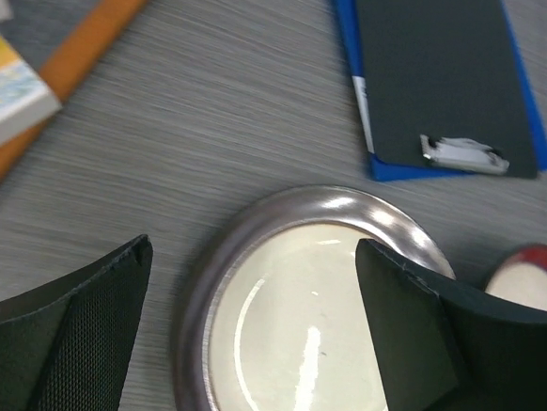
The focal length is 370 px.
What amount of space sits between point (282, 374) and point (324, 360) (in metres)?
0.032

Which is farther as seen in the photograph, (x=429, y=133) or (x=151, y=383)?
(x=429, y=133)

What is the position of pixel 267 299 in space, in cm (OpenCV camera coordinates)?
(-0.4, 6.5, 25.7)

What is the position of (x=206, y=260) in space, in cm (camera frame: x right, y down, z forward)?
(-4.4, 3.6, 24.3)

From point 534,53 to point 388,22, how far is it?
217 mm

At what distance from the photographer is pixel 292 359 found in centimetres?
25.5

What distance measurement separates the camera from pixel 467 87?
1.236ft

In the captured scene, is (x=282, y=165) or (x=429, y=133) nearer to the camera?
(x=282, y=165)

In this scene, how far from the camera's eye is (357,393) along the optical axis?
10.37 inches

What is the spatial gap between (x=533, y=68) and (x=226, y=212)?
411 mm

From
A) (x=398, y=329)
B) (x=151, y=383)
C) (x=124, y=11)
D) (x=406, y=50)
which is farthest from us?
(x=406, y=50)

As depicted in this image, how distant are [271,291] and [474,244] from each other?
206 mm

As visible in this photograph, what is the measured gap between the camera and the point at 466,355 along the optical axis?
75 millimetres

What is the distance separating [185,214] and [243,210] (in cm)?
4.2

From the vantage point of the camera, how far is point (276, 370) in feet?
0.822

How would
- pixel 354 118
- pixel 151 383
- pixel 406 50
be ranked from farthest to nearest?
pixel 406 50, pixel 354 118, pixel 151 383

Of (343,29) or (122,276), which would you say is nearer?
(122,276)

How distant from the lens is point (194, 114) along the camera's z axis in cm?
27.9

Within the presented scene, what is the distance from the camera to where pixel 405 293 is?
0.342ft

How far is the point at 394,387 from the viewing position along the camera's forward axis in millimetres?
113

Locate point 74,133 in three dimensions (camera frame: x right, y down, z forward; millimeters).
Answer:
(-135, -49, 246)

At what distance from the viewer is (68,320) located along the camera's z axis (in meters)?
0.083

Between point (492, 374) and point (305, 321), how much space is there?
0.669ft
